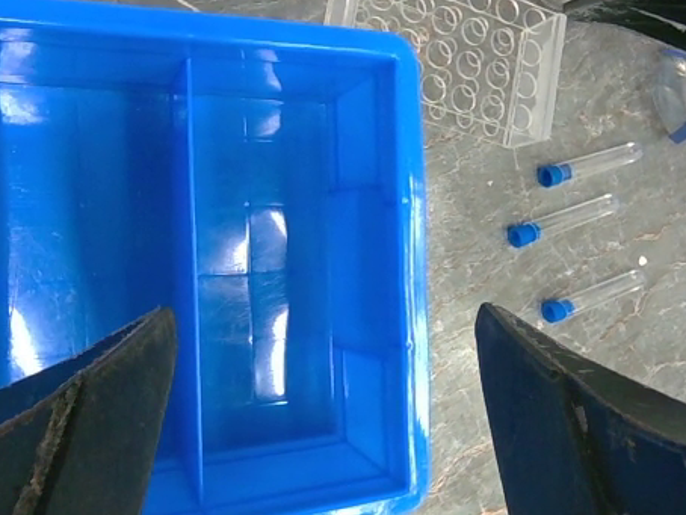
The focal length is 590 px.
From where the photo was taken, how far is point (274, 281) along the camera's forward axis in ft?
1.006

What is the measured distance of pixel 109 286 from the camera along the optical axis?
27.6cm

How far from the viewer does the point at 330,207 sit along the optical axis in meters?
0.315

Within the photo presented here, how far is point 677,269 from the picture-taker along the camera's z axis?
16.74 inches

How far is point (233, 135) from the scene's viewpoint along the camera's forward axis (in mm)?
297

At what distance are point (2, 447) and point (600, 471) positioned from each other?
0.077 metres

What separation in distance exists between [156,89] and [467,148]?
7.17 inches

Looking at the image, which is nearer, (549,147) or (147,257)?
(147,257)

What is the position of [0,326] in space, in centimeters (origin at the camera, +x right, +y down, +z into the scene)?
(-15.1, 3.1, 25.6)

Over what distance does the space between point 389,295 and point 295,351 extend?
3.08 inches

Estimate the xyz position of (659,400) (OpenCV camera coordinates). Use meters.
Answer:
(0.046, 0.021, 0.087)

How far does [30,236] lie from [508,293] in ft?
0.876

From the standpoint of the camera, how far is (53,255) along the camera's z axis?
0.266 m

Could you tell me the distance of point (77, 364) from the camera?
104 millimetres

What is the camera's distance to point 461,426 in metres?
0.357

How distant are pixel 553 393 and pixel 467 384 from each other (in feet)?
0.885

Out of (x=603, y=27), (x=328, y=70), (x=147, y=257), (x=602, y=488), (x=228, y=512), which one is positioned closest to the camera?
(x=602, y=488)

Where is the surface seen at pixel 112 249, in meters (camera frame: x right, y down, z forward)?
(-0.109, -0.004, 0.276)

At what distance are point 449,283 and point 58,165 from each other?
219 mm

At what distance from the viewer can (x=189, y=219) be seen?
237 mm

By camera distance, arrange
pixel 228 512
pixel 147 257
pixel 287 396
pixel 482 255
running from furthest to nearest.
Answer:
pixel 482 255, pixel 287 396, pixel 147 257, pixel 228 512

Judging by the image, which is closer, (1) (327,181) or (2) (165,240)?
(2) (165,240)

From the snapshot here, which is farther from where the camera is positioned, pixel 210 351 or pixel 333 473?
pixel 210 351
